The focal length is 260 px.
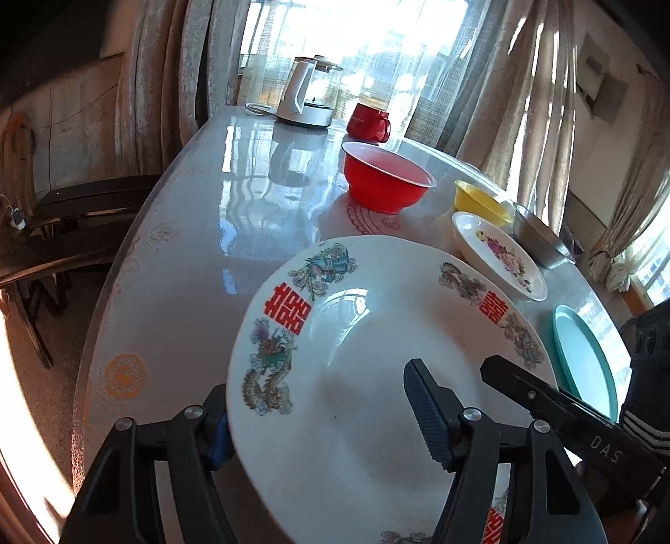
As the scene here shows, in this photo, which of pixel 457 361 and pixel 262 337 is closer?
pixel 262 337

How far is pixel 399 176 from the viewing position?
315mm

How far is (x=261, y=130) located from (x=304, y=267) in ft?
1.355

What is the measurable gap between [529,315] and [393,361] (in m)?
0.215

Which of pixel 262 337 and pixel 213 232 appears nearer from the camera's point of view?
pixel 262 337

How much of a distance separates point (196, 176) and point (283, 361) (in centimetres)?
24.5

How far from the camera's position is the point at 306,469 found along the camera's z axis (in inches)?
2.74

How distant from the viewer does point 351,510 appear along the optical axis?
64 mm

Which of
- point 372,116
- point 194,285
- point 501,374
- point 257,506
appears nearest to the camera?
point 257,506

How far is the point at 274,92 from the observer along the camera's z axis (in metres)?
0.789

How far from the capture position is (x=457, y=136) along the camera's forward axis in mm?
1022

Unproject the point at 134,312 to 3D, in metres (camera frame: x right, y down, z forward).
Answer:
(-0.118, 0.021, 0.117)

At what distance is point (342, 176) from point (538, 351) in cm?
30.0

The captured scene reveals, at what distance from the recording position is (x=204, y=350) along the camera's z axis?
0.117 metres

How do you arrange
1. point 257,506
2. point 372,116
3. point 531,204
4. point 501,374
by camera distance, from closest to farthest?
point 257,506, point 501,374, point 372,116, point 531,204

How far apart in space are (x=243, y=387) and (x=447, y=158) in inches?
36.92

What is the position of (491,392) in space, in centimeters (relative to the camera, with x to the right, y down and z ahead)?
(10.3, 7.6, 13.3)

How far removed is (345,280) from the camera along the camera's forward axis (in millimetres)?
144

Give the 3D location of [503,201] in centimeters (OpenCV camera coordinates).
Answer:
(48.8, -21.4, 61.6)

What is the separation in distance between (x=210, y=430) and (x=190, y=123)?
961mm

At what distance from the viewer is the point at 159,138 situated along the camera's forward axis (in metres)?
0.745

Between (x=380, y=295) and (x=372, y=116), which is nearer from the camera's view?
(x=380, y=295)

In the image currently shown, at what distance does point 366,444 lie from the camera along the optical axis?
0.097 m
